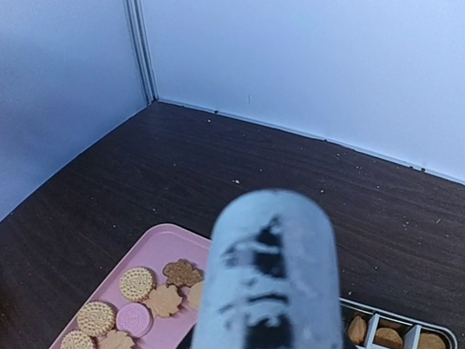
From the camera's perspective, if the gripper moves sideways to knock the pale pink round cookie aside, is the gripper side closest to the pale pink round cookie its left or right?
Left
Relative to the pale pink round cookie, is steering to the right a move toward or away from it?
Away from
